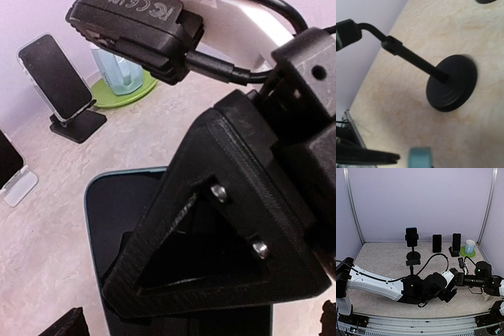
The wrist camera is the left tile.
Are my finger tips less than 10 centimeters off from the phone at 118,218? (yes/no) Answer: Yes
